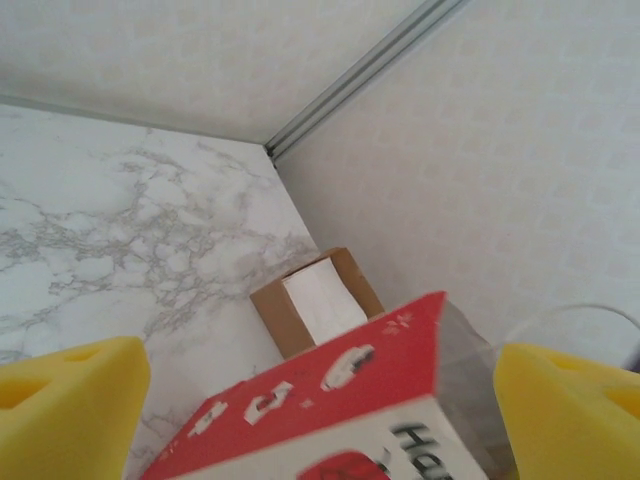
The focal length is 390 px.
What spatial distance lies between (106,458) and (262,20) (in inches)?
20.09

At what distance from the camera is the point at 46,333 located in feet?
1.01

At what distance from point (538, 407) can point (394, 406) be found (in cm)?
11.4

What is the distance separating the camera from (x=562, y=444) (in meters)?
0.07

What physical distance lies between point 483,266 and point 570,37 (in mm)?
357

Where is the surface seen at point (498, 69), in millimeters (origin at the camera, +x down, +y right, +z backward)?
(-263, 280, -604)

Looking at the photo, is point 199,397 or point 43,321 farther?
point 199,397

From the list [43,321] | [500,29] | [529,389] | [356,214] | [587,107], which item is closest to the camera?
[529,389]

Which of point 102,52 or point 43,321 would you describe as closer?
point 43,321

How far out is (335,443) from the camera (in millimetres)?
203

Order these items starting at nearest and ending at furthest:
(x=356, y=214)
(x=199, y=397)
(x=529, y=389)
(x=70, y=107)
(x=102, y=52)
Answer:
(x=529, y=389), (x=199, y=397), (x=102, y=52), (x=70, y=107), (x=356, y=214)

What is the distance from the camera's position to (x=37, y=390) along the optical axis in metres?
0.07

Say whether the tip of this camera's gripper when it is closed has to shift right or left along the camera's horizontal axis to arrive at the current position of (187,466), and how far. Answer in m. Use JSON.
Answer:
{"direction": "left", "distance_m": 0.091}

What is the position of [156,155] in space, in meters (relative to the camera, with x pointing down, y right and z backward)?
(-0.108, -0.211, -0.508)

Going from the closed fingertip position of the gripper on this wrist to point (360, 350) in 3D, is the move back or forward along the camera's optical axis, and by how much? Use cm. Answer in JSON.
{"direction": "forward", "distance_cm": 16.1}

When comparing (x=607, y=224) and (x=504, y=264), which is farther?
(x=504, y=264)

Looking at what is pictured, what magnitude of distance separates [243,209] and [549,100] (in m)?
0.48

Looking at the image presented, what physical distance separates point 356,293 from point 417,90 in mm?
362

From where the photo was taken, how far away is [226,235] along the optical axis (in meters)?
0.54

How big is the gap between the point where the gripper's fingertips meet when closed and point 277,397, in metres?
0.20

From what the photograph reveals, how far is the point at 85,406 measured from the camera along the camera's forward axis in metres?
0.07

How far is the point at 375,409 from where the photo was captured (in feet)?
0.62

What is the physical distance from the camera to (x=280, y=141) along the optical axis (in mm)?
786

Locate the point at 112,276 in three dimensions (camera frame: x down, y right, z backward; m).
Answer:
(0.037, -0.200, -0.377)

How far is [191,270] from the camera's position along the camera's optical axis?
45.8 centimetres

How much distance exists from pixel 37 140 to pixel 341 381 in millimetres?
380

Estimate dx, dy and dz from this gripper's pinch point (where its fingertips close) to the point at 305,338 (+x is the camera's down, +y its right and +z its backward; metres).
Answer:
(0.092, -0.017, -0.379)
